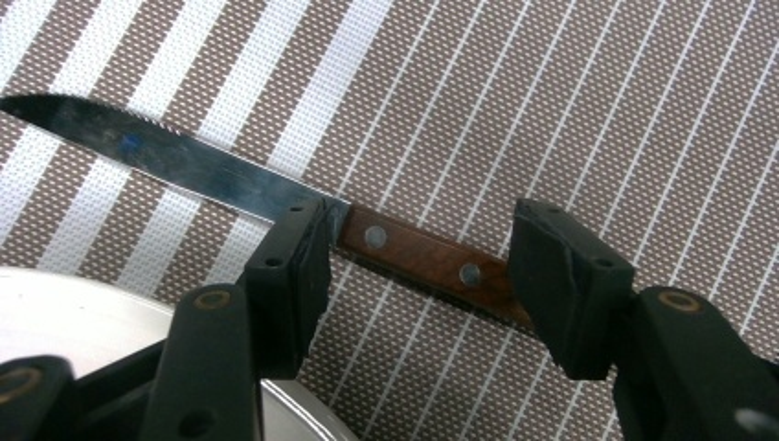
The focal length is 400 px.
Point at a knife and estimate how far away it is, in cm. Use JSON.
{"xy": [447, 267], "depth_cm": 11.0}
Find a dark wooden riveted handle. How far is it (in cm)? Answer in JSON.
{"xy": [425, 258], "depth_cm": 11.0}
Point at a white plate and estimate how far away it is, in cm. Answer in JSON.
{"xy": [72, 316], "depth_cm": 8.2}
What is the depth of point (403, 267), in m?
0.110
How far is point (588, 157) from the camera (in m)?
0.121
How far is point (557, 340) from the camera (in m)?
0.077
